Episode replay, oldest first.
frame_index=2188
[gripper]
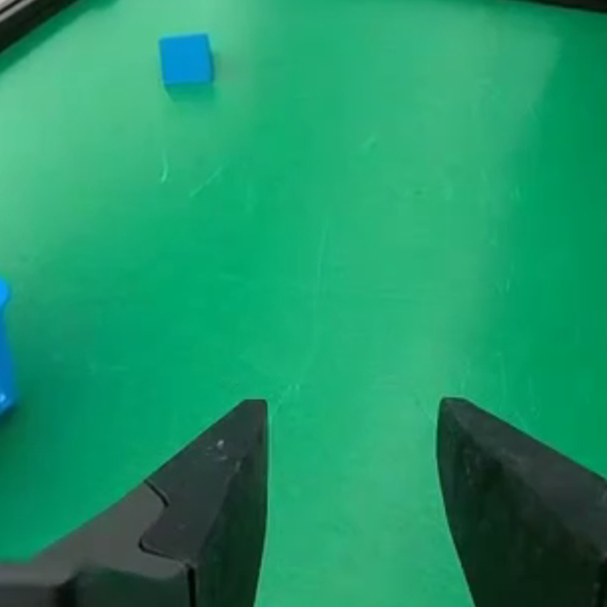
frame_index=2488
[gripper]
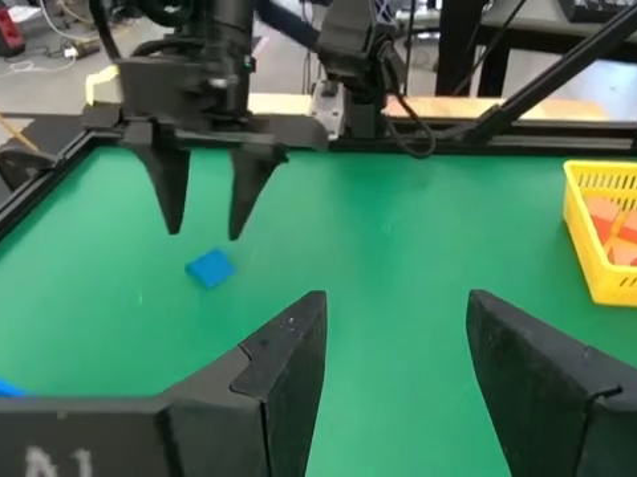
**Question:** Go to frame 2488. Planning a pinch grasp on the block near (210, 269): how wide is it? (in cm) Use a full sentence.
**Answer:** In reality, the block near (210, 269) is 3.5 cm wide.

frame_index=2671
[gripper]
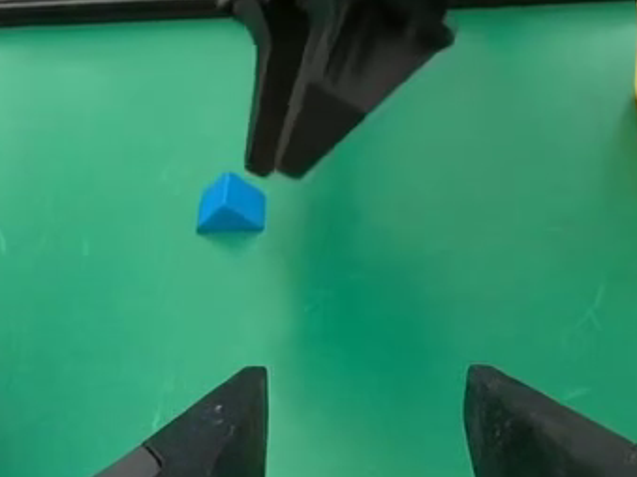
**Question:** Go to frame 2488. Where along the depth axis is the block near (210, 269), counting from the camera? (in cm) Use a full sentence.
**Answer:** The distance from the camera to the block near (210, 269) is 39.6 cm.

